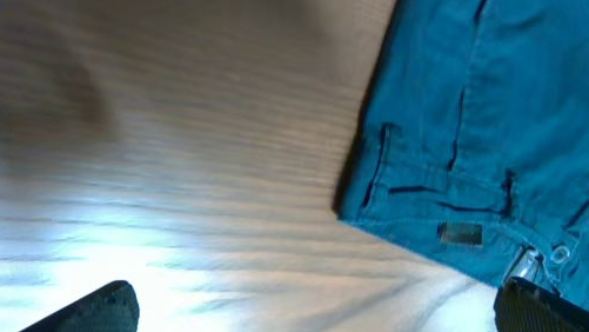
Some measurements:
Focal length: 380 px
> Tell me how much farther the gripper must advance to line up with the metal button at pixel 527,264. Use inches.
Close to 5.8 in.
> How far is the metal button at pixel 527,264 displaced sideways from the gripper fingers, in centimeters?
Close to 15.5 cm right.
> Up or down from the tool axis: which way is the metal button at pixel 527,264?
Go down.
